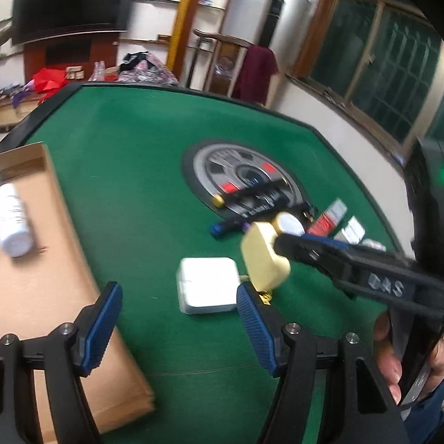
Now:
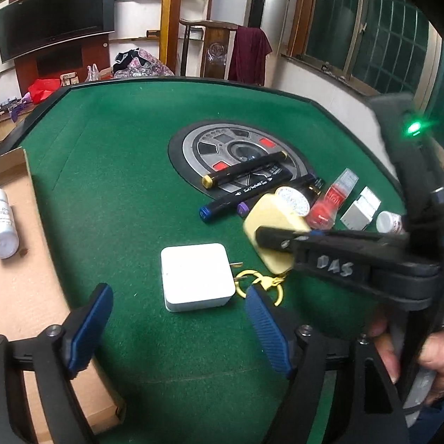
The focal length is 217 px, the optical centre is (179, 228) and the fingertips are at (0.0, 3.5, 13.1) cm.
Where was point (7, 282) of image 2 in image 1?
[21, 279]
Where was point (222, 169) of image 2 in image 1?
[231, 191]
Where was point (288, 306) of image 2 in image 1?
[278, 309]
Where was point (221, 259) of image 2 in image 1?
[231, 271]
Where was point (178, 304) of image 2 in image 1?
[196, 308]
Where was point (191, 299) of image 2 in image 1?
[207, 304]
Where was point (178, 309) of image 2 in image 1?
[195, 312]
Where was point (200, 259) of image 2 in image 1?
[214, 270]
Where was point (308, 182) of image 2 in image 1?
[303, 209]
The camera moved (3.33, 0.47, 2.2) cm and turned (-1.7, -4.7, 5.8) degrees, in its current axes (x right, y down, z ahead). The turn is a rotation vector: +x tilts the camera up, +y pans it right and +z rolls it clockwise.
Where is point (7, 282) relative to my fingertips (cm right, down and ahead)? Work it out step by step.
Match in image 1: (21, 279)
Lens distortion: too large to triangulate
Estimated depth ≈ 14.6 cm
Right of the camera ≈ -15.6 cm
Down from the camera ≈ 4.9 cm
From the fingertips = (right, down, depth) - fingertips = (-15.6, 4.9, 14.6) - (0.0, 3.5, 13.1) = (-15.6, 1.4, 1.5) cm
Is that point where the fingertips would close? no
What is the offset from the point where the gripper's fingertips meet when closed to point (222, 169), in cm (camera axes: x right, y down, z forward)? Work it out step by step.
Match in image 1: (231, 191)
Lens distortion: small
With the camera's turn undone = (231, 191) rotated by (1.7, 4.7, -5.8) degrees = (246, 177)
Disparity in x = 246 - 222 = 24 px
Pixels from centre = 246 - 179 = 67 px
Depth = (focal length · move right - pixels from centre · move ahead) / disparity = (217 · 3.33 - 67 · 2.2) / 24 = (722.61 - 147.4) / 24 = 575.21 / 24 = 24.0 cm
Right of the camera ≈ 5.0 cm
Down from the camera ≈ -6.8 cm
From the fingertips = (right, down, depth) - fingertips = (5.0, -6.8, 24.0) - (0.0, 3.5, 13.1) = (5.0, -10.3, 10.9) cm
Is that point where the fingertips would close? no
